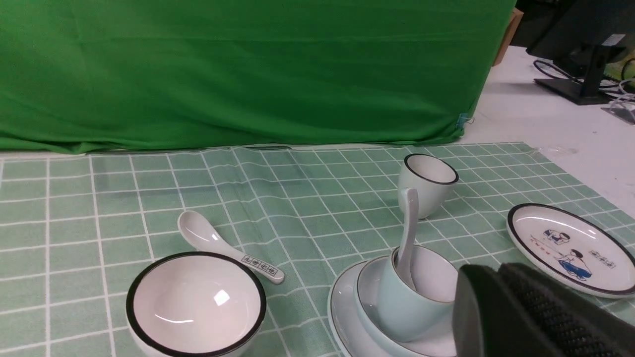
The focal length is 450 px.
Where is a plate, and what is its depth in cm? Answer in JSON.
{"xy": [563, 243], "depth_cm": 67.8}
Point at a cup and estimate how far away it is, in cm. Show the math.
Position in the image: (426, 175)
Edge pixels: (401, 169), (444, 199)
Size in the image = sqrt((444 - 401)^2 + (199 - 169)^2) = 52 px
Real size ≈ 7.2 cm
Depth = focal length * real size / size in the image = 450 * 7.2 / 52 = 62.3 cm
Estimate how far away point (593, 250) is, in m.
0.682
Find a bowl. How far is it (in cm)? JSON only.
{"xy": [195, 300], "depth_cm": 40.8}
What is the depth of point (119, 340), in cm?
39.0
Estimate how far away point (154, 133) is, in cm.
62.8
